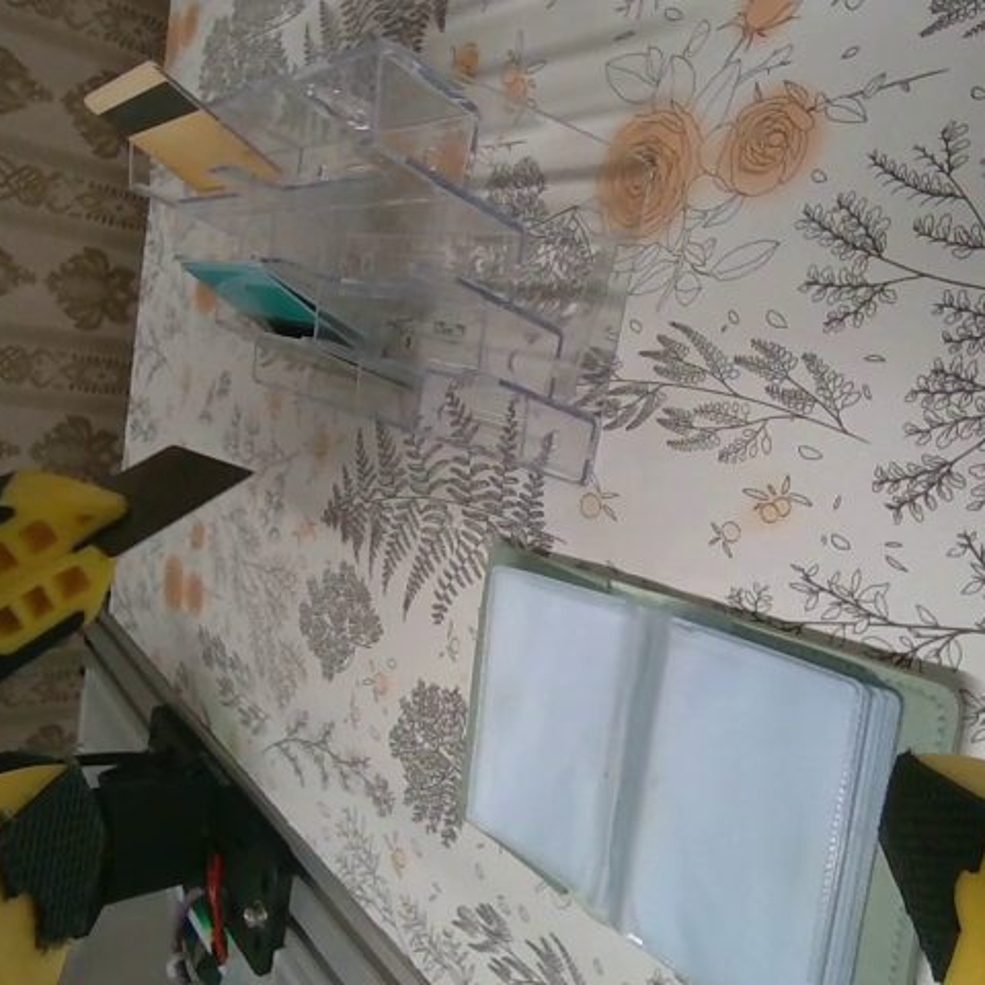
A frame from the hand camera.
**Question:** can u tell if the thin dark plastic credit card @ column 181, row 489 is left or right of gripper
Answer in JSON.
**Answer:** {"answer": "left"}

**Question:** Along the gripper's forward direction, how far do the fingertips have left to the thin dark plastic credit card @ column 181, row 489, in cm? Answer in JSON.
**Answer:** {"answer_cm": 19.1}

